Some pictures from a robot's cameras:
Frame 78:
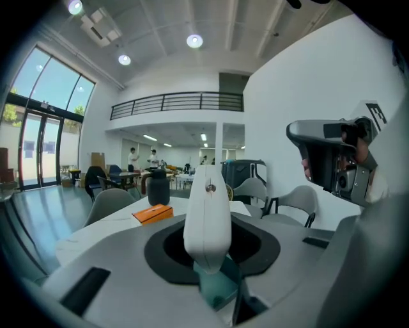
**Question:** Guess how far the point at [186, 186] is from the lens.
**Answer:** ~3.50 metres

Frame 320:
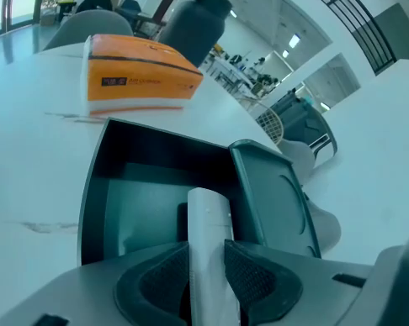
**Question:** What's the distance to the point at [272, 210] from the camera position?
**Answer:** ~0.11 metres

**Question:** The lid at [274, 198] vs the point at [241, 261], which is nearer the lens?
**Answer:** the point at [241, 261]

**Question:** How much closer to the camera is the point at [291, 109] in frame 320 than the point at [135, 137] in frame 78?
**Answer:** 3.50 metres

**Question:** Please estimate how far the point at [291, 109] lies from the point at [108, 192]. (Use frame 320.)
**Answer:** ~1.59 metres

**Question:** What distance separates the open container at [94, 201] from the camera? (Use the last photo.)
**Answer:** ~0.06 metres

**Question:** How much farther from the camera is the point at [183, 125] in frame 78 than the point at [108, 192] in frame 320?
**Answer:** 3.36 metres

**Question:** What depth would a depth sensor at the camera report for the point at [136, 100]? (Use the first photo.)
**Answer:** ~3.10 metres

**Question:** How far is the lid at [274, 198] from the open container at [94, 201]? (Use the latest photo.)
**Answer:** ~0.16 metres

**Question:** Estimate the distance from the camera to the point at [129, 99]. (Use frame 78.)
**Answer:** ~3.09 metres

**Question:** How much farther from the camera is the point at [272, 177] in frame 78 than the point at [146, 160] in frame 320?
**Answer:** 1.36 metres

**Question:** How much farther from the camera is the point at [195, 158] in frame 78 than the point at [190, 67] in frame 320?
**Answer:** 5.77 metres

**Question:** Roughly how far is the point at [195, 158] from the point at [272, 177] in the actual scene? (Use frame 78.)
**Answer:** ~4.87 metres

